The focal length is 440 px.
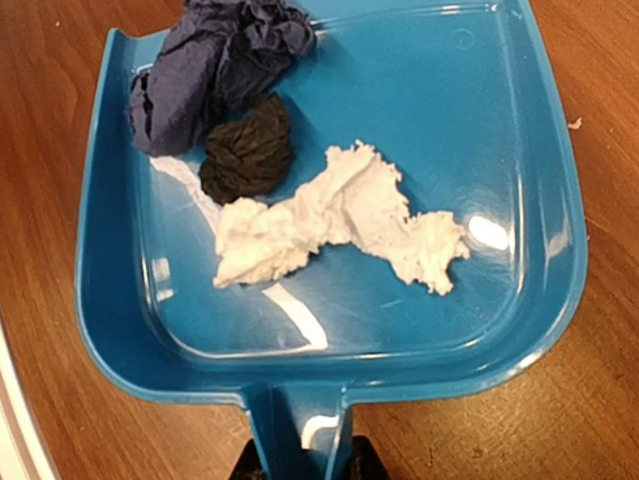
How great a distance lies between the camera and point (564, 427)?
5.20 inches

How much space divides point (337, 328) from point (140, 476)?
123 millimetres

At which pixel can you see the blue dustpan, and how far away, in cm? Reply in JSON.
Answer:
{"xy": [504, 174], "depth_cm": 9.7}

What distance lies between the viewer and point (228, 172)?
0.342 ft

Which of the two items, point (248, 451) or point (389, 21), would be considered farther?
point (389, 21)

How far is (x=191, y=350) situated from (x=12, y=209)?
185 mm

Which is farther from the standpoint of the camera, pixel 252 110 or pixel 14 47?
pixel 14 47

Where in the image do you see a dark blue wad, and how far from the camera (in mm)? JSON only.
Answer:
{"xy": [218, 50], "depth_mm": 98}

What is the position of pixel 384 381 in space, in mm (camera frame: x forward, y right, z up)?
(81, 12, -27)

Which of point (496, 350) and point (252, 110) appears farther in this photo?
point (252, 110)

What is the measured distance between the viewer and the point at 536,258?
0.089 m

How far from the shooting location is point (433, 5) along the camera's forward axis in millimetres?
108

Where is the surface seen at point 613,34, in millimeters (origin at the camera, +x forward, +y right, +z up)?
(173, 150, 101)

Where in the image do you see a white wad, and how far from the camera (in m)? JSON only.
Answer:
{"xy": [333, 219], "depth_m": 0.097}

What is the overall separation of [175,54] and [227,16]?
0.054ft

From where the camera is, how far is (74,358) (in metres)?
0.177

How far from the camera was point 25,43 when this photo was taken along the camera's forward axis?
0.267 meters

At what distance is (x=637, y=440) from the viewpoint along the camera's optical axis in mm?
123

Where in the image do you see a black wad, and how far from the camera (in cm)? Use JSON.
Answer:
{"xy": [248, 148], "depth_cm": 10.2}

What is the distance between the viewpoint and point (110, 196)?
11.0 centimetres
